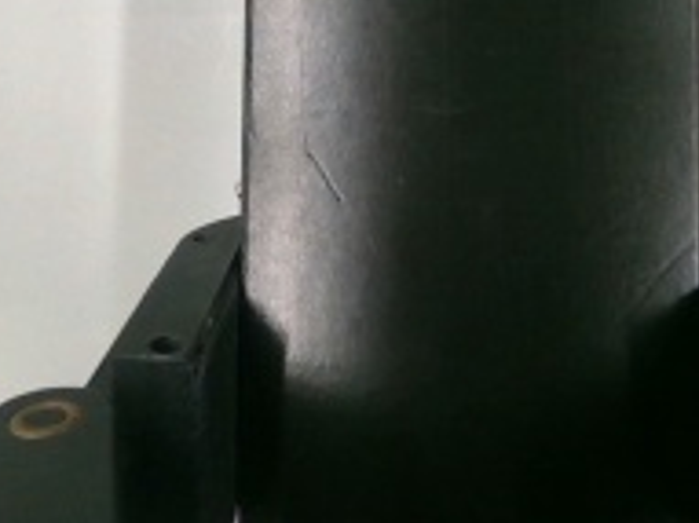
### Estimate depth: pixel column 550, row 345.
About 8.1 centimetres.

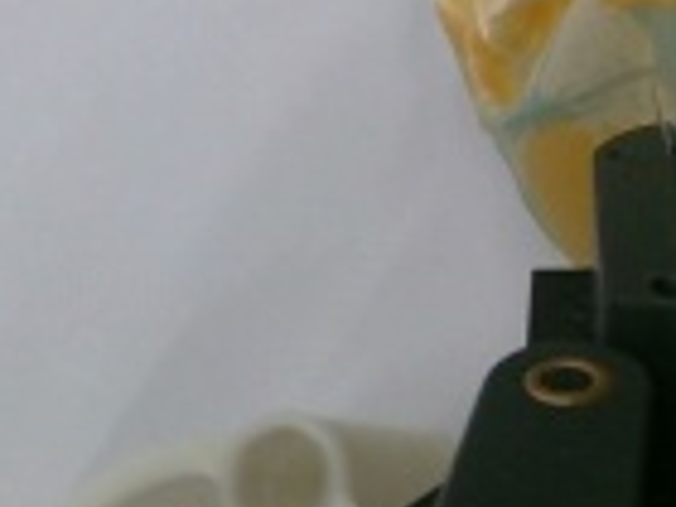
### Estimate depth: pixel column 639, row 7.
About 9.6 centimetres.

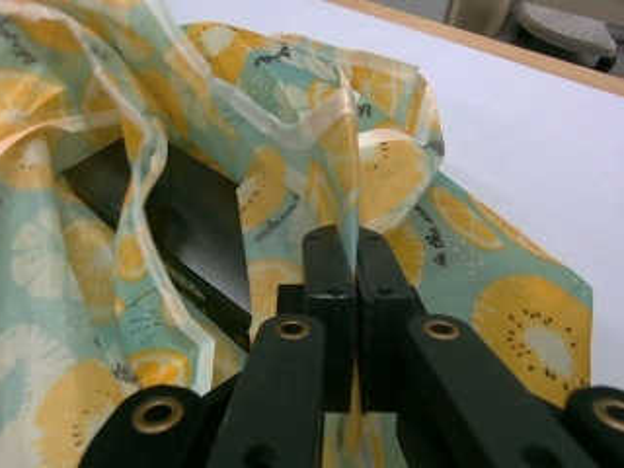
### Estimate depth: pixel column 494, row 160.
About 29.4 centimetres.

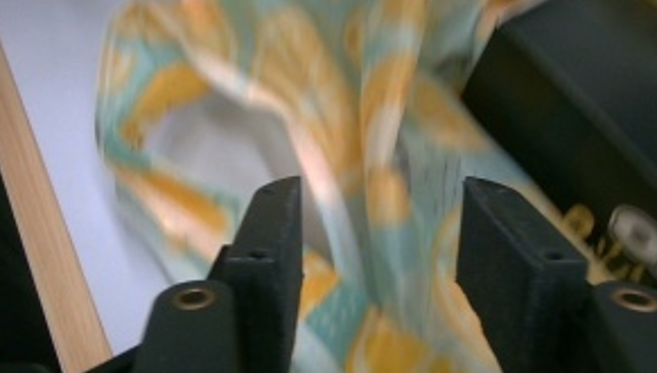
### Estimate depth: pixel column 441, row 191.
About 14.2 centimetres.

